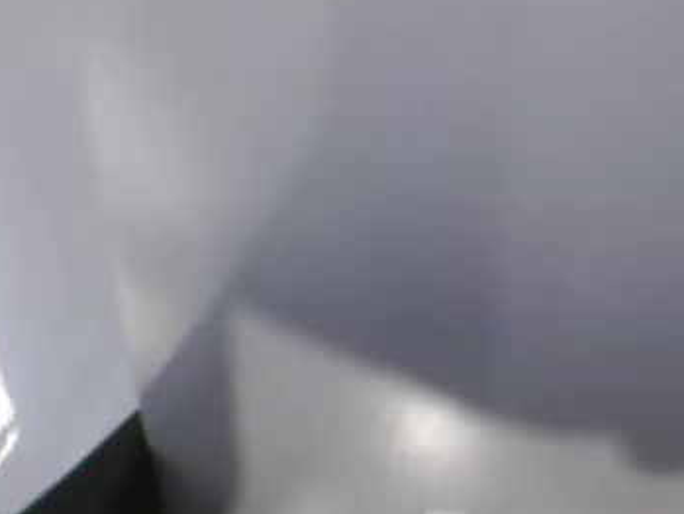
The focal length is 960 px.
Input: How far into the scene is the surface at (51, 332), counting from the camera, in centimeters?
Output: 19.1 centimeters
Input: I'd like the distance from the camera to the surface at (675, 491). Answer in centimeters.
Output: 9.8 centimeters
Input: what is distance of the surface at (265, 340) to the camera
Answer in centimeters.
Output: 9.8 centimeters
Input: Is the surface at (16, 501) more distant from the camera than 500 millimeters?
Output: nope
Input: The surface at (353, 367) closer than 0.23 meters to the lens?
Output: yep
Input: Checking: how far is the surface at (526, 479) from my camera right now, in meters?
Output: 0.098 meters
